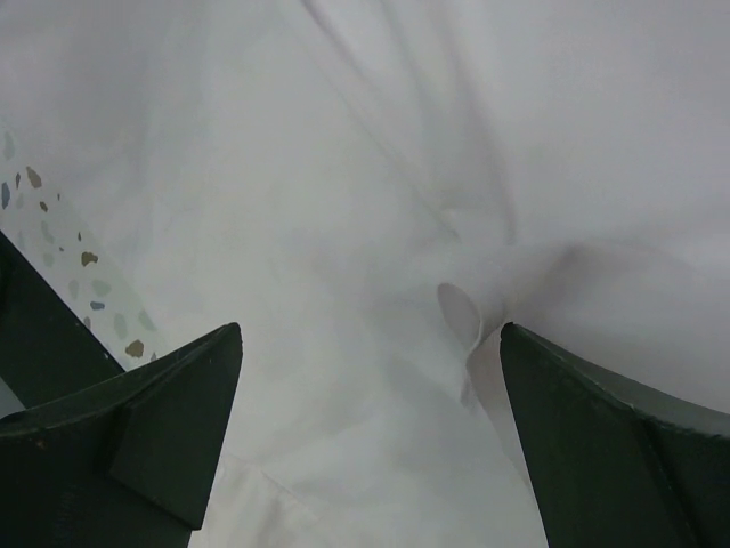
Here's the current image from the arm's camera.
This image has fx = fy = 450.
Estimate depth: the surface at (500,285). Answer in inches. Answer: roughly 7.5 inches
In this picture, how far from the camera is the surface at (559,402), in inches? Answer: roughly 4.0 inches
Find the distance between the surface at (61,416) and the camera. Answer in inches. Answer: roughly 2.9 inches
Next: the surface at (554,41) or the surface at (64,424), which is closer to the camera? Answer: the surface at (64,424)
What is the distance between the surface at (554,41) and the surface at (64,424), measured point to point, in inches? Answer: roughly 7.5 inches
What's the camera depth reading for the surface at (680,454), in inches? Answer: roughly 2.4 inches
distance camera the surface at (114,530)
Answer in inches. Answer: roughly 3.1 inches
Compute the norm of the vector from the surface at (61,416) to the surface at (559,402). Answer in inches. Answer: roughly 3.9 inches
